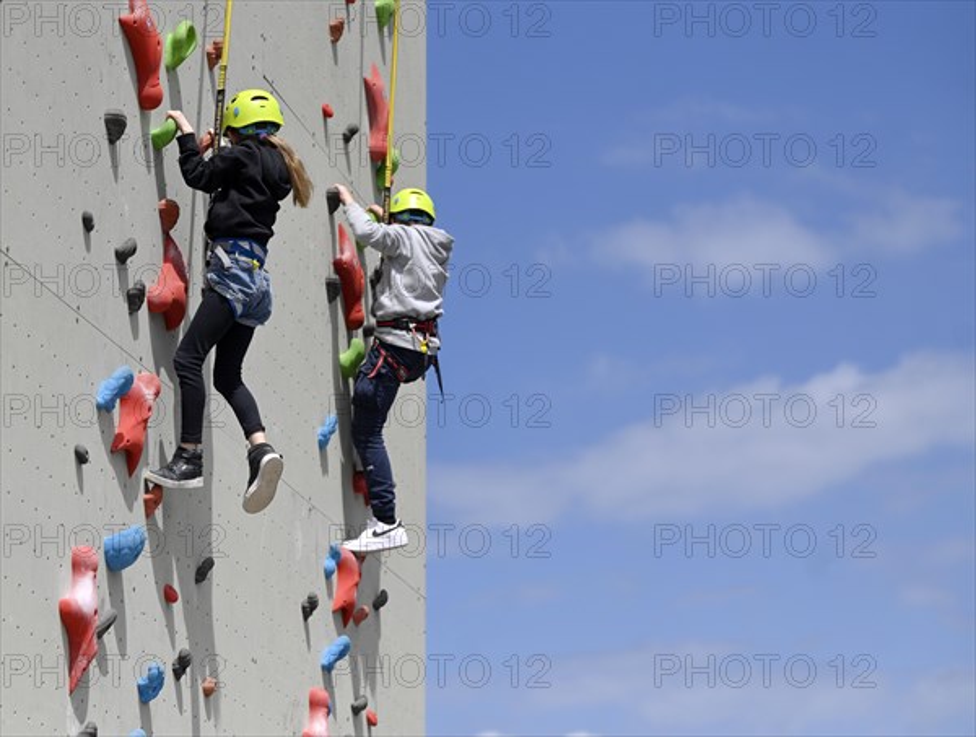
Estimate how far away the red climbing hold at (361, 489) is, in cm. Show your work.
Edge pixels: (357, 470), (364, 504)
Real size ~ 17.1 cm
Apparent size = sqrt((364 - 357)**2 + (504 - 470)**2) = 35 px
Focal length ~ 3870 px
Distance from the camera = focal length * real size / apparent size = 3870 * 17.1 / 35 = 1890.8 cm
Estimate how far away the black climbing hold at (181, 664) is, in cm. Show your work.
Edge pixels: (189, 650), (174, 677)
Real size ~ 11.4 cm
Apparent size = sqrt((189 - 174)**2 + (677 - 650)**2) = 31 px
Distance from the camera = focal length * real size / apparent size = 3870 * 11.4 / 31 = 1423.2 cm
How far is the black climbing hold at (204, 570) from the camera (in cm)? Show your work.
Edge pixels: (211, 556), (196, 583)
Real size ~ 12.0 cm
Apparent size = sqrt((211 - 196)**2 + (583 - 556)**2) = 31 px
Distance from the camera = focal length * real size / apparent size = 3870 * 12.0 / 31 = 1498.1 cm
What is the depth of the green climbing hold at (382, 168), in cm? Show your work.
Edge pixels: (395, 148), (378, 187)
Real size ~ 22.5 cm
Apparent size = sqrt((395 - 378)**2 + (187 - 148)**2) = 43 px
Distance from the camera = focal length * real size / apparent size = 3870 * 22.5 / 43 = 2025.0 cm
